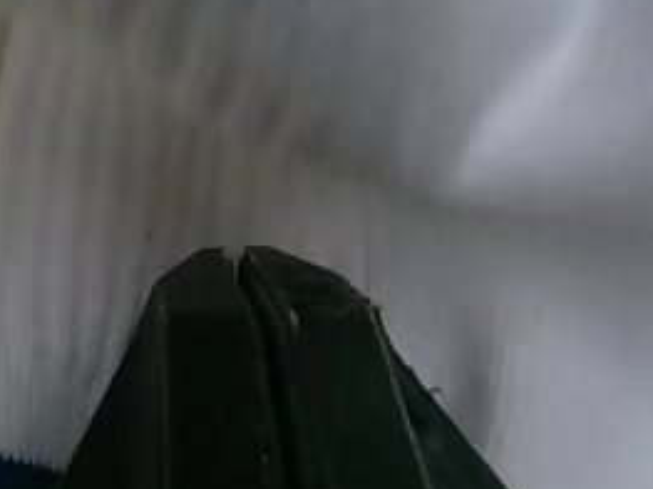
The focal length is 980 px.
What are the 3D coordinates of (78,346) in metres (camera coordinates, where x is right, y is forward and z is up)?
(-0.024, 0.091, -0.010)

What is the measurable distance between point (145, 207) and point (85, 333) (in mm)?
14

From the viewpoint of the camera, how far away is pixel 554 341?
0.359ft

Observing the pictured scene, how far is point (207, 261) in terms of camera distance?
8.7cm

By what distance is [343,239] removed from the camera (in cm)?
10.1

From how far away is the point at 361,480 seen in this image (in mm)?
63

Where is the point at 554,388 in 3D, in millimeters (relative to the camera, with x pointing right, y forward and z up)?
(23, 109, -15)

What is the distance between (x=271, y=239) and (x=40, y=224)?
0.02m

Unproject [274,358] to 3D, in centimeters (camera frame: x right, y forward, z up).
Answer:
(-0.4, 7.1, -0.8)

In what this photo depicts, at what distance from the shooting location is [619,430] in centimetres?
11.1

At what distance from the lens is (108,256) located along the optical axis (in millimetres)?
95

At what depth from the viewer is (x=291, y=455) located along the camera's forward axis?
6.4 centimetres

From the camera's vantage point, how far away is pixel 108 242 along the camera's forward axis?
0.10 meters

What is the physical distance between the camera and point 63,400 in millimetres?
90

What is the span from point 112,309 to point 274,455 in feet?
0.11
